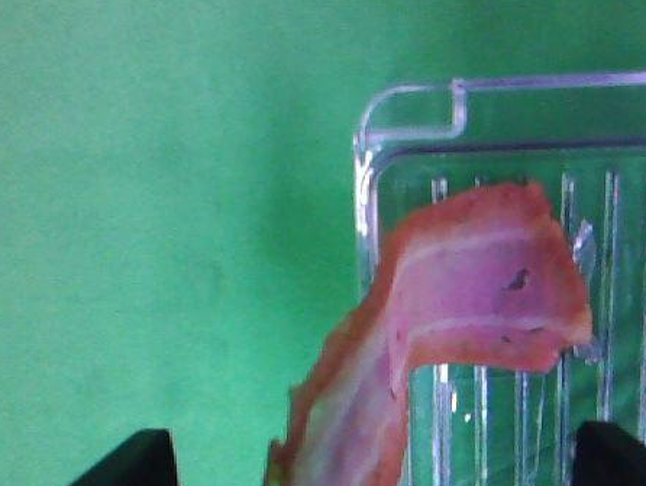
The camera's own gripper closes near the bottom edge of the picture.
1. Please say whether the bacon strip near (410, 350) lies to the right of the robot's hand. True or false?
true
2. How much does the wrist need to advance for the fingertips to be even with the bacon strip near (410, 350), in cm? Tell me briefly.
Looks like 6.7 cm.
